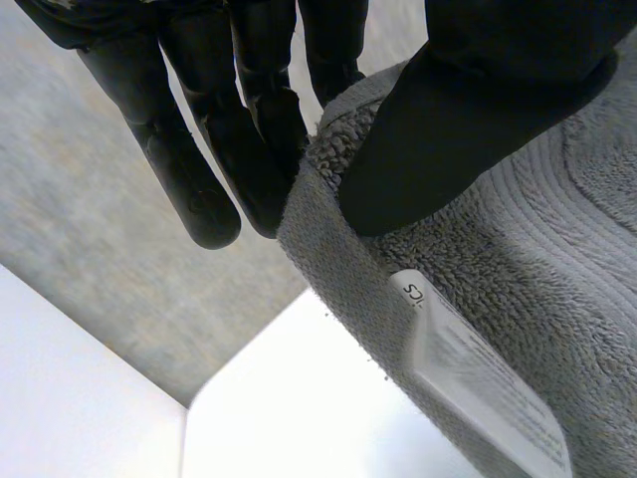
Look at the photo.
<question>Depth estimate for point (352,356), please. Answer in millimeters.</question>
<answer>471 mm</answer>
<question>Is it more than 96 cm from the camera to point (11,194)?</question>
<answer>No</answer>
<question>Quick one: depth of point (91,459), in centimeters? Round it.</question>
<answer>44 cm</answer>
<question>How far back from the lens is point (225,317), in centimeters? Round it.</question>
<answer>67 cm</answer>
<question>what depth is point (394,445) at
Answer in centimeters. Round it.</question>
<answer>34 cm</answer>
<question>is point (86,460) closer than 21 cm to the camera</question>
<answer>No</answer>
